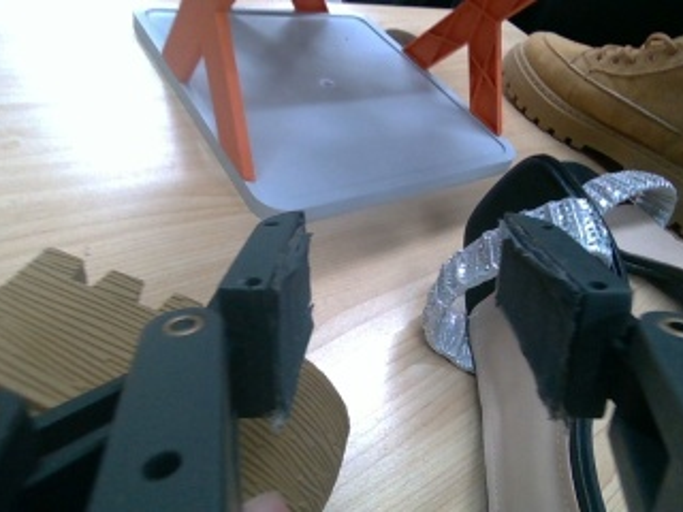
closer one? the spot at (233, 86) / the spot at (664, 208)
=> the spot at (233, 86)
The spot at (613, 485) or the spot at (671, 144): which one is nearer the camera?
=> the spot at (613, 485)
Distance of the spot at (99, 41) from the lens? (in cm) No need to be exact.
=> roughly 36 centimetres
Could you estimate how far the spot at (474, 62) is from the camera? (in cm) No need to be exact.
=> roughly 39 centimetres
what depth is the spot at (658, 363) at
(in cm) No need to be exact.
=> roughly 6 centimetres
